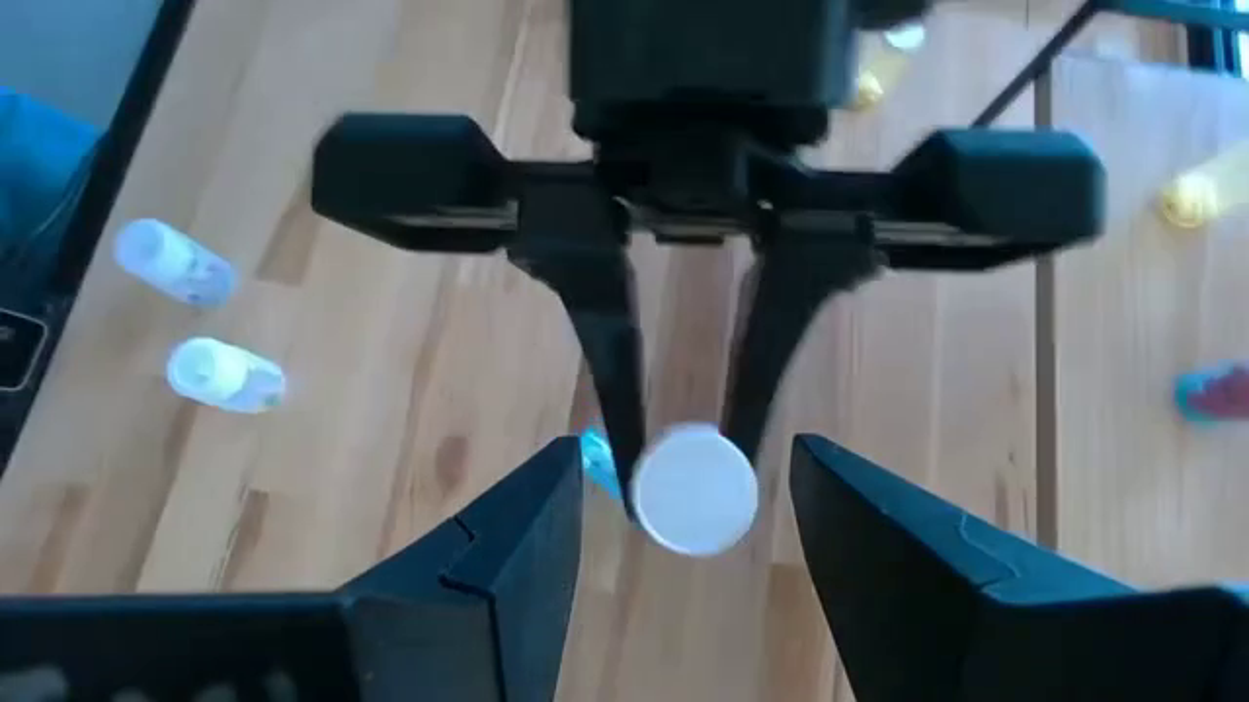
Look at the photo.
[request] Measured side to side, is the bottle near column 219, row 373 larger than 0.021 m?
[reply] yes
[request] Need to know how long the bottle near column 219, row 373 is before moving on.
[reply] 0.064 m
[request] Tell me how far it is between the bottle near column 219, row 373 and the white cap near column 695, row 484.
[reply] 0.294 m
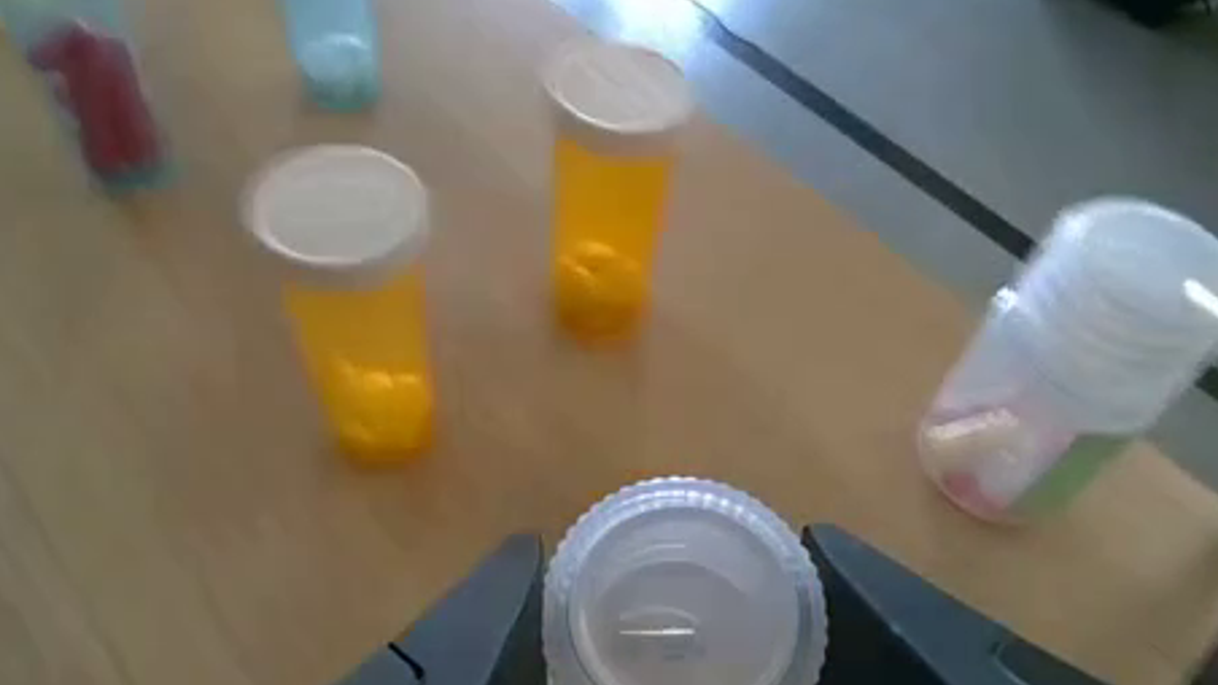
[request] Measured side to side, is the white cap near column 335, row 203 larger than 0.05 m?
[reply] no
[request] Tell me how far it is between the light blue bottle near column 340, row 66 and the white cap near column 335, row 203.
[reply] 0.117 m
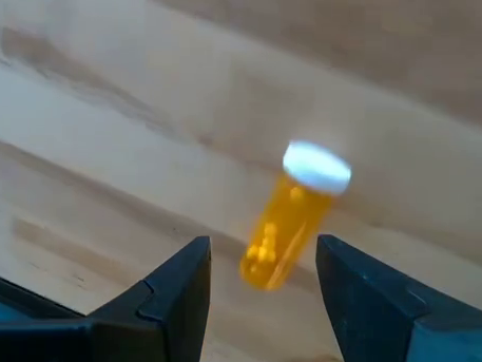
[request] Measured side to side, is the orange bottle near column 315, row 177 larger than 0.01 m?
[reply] yes
